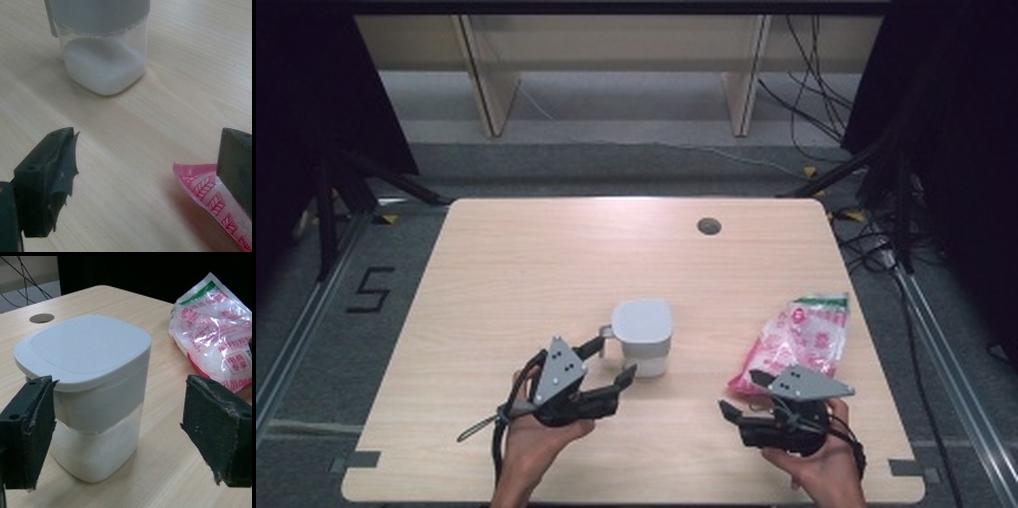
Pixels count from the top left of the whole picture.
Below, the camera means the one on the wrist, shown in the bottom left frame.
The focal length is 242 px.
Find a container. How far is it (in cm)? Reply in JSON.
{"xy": [88, 403], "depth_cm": 14.6}
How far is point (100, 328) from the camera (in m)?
0.184
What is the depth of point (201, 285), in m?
0.394
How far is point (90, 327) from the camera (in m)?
0.187
